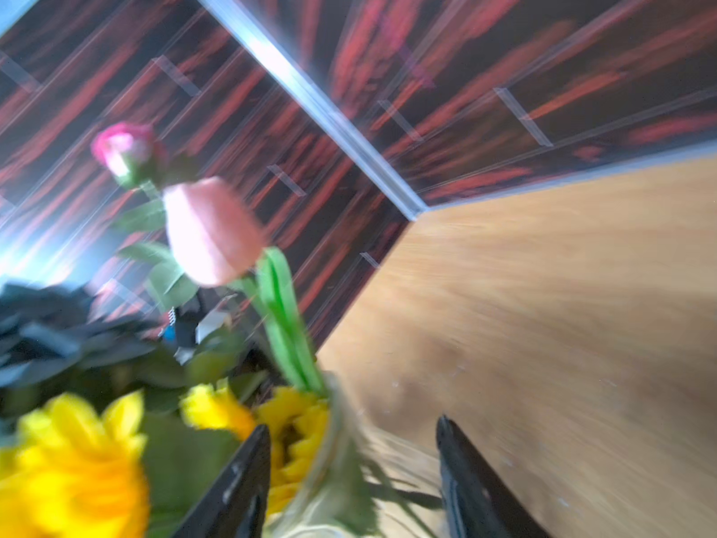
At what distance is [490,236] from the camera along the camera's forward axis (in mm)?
499

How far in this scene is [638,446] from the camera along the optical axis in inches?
8.15

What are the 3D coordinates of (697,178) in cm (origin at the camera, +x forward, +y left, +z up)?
(29.5, -31.8, 8.0)

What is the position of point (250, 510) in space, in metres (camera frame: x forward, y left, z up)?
(0.080, 0.029, -0.061)

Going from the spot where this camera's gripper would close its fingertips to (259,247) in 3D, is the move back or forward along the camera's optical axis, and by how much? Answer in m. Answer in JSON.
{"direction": "forward", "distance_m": 0.033}

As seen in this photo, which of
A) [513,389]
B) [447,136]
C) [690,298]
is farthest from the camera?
[447,136]

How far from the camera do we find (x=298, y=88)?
78.2 centimetres

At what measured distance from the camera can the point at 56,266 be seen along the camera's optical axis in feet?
2.205

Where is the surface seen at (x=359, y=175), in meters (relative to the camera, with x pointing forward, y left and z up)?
(0.873, -0.002, 0.254)

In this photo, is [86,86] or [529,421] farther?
[86,86]

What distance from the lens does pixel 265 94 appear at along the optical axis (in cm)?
78.2

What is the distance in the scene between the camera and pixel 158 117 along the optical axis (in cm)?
71.2

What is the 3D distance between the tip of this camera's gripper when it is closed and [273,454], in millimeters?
75

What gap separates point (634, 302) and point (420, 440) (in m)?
0.241

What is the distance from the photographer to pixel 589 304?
0.970ft

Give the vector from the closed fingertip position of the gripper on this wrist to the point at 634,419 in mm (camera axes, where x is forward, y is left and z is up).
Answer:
(122, -194, -48)

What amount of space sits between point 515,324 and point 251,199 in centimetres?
68.1

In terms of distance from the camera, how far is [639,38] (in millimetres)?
293

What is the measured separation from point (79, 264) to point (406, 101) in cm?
81.4

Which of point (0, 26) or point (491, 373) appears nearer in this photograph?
point (491, 373)

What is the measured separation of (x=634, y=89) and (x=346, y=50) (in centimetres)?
45.7

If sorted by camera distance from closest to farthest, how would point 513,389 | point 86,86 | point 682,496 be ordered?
1. point 682,496
2. point 513,389
3. point 86,86

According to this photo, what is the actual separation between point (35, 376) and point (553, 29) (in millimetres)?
510

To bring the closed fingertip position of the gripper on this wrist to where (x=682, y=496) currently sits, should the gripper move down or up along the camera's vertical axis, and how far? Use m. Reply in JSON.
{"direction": "down", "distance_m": 0.071}

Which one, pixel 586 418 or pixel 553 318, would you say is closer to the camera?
pixel 586 418

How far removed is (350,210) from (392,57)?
16.11 inches

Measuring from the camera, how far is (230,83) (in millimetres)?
755
